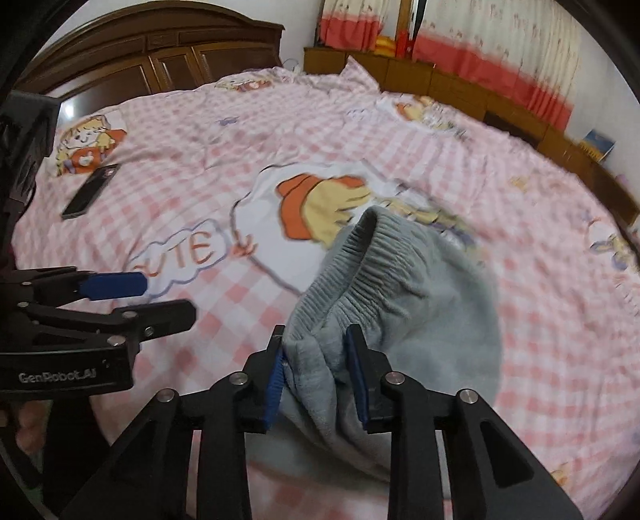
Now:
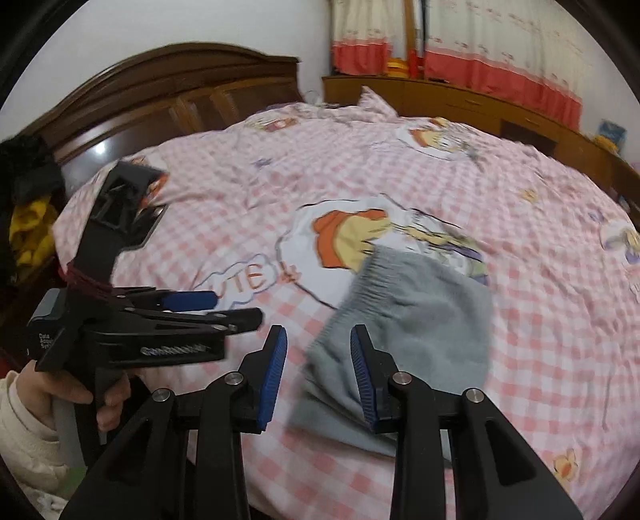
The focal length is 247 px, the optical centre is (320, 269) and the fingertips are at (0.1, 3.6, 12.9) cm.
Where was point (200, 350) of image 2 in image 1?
[90, 376]
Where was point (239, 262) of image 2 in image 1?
[184, 229]
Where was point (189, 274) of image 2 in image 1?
[126, 244]
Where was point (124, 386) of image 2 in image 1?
[36, 405]
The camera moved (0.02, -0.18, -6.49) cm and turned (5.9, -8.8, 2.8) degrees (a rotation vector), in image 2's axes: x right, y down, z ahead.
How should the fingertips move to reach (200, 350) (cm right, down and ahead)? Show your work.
In image 1: (90, 376)
Lens distortion: too large to triangulate
Depth by eye ≈ 11.5 cm
Right of the camera ≈ -6.4 cm
Down from the camera ≈ 4.3 cm
Offset = (right, down, depth) − fingertips = (-6.4, 4.3, 11.5) − (0.1, 3.6, 12.9) = (-6.5, 0.7, -1.4) cm
Between the fingers? no
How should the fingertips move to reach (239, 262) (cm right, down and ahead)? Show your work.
In image 1: (184, 229)
Lens distortion: too large to triangulate
Depth by eye ≈ 32.2 cm
Right of the camera ≈ -11.0 cm
Down from the camera ≈ -0.9 cm
Offset = (right, down, depth) − fingertips = (-11.0, -0.9, 32.2) − (0.1, 3.6, 12.9) = (-11.1, -4.5, 19.3) cm
Between the fingers? no
